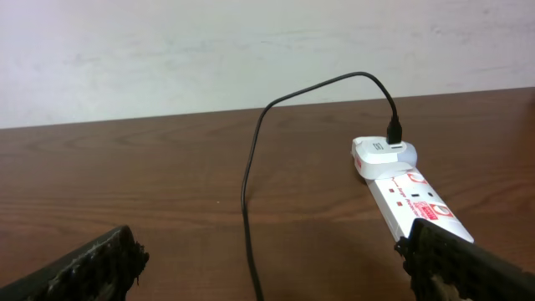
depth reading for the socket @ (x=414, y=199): 30 centimeters
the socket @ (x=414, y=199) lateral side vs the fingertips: Right
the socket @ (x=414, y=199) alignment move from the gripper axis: 16 centimeters to the right and 10 centimeters down
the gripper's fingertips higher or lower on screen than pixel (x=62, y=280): Higher
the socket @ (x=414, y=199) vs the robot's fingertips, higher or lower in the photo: Higher
